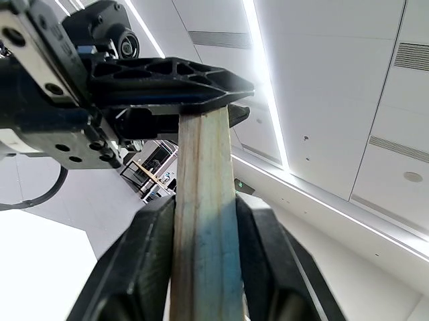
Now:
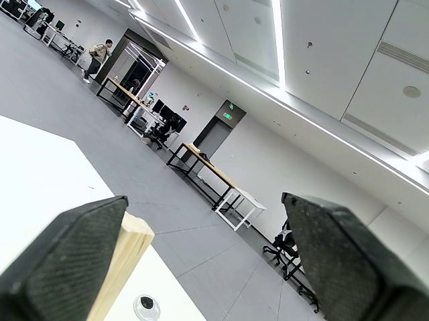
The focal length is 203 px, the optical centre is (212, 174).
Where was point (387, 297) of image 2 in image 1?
on the gripper
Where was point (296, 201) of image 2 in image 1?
on the gripper
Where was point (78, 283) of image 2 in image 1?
on the gripper
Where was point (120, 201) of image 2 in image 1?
on the gripper
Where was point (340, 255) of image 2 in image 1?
on the gripper
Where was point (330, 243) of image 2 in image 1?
on the gripper
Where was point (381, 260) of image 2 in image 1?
on the gripper
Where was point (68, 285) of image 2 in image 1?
on the gripper
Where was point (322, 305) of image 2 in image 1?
on the gripper
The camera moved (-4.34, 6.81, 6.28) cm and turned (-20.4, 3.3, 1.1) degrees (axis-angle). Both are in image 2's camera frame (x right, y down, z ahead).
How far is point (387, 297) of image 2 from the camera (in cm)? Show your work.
In image 1: it moves with the camera, so can't triangulate
Estimated depth ≈ 4.8 cm
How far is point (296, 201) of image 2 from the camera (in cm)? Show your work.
In image 1: it moves with the camera, so can't triangulate
Estimated depth ≈ 8.5 cm
